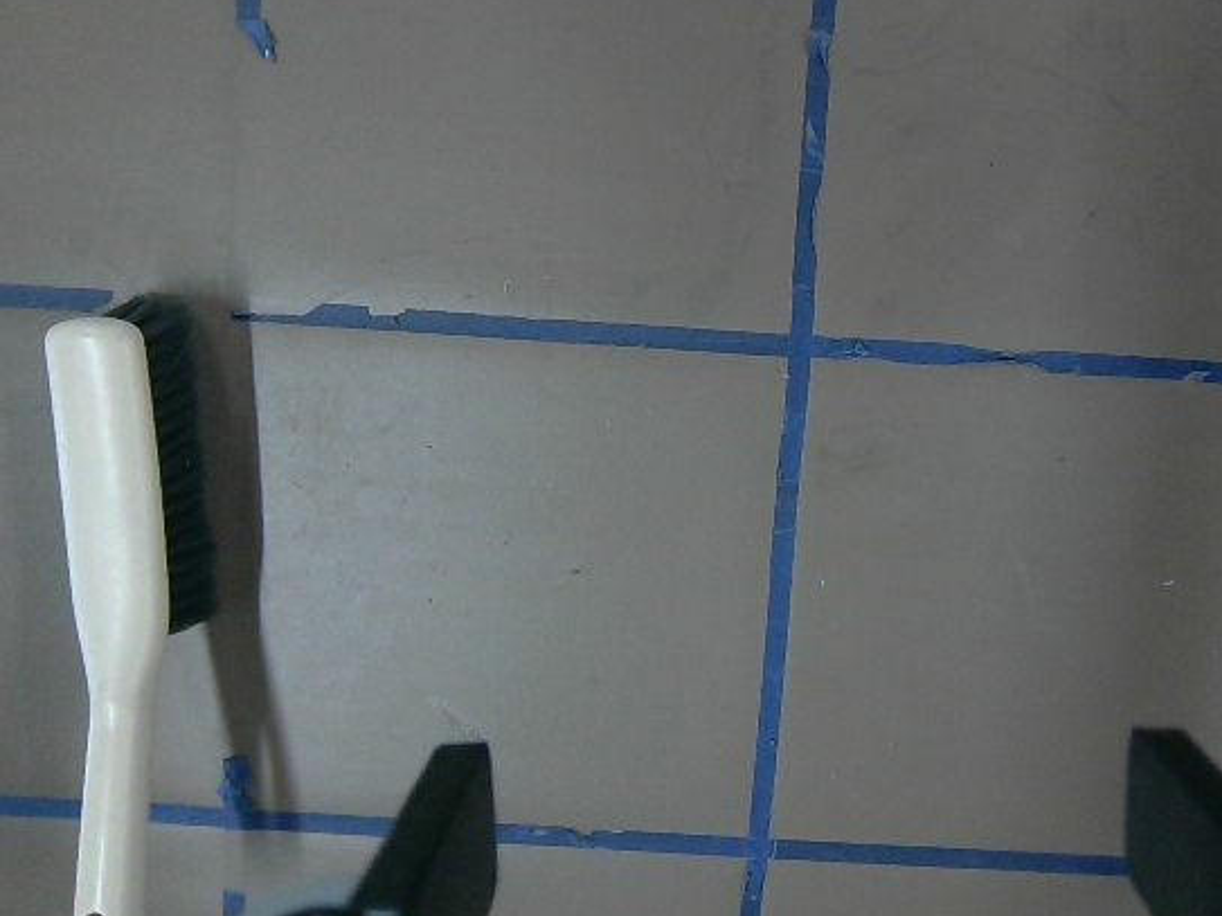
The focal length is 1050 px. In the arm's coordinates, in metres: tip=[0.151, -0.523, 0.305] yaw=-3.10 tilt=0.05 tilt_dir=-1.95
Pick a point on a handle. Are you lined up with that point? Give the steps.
Handle: at (102, 410)
Going straight down, the gripper lands at: (741, 464)
Error right in the image ≈ -0.249 m
Error up in the image ≈ 0.035 m
Image right, in the arm's axes = (cos(yaw), sin(yaw)) = (cos(-3.10), sin(-3.10)) = (-0.999, -0.042)
Image up, in the arm's axes = (-sin(yaw), cos(yaw)) = (0.042, -0.999)
Move = error right × image right + error up × image up = -0.249 × (-0.999, -0.042) + 0.035 × (0.042, -0.999) = (0.250, -0.025) m
Goal = tip + move = (0.151, -0.523) + (0.250, -0.025) = (0.401, -0.548) m
Length of the move = √(0.250² + (-0.025)²) = 0.251 m
Lined up (within 0.02 m)? 0.251 ≥ 0.02, so no
